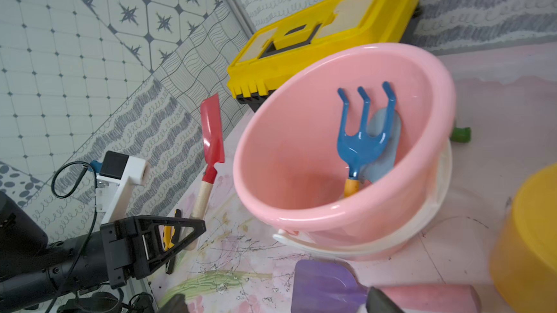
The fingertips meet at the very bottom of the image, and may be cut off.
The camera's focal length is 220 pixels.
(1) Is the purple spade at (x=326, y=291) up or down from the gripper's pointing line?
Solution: The gripper should go down.
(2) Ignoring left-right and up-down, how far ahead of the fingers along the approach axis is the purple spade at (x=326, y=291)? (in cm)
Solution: Close to 14.0 centimeters.
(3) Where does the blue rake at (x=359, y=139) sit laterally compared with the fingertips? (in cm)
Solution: My estimate is 10.8 centimeters to the right.
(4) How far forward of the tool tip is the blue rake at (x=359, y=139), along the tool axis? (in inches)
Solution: 8.3 inches in the pointing direction.
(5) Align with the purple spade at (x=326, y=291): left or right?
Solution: Going by the photo, right.
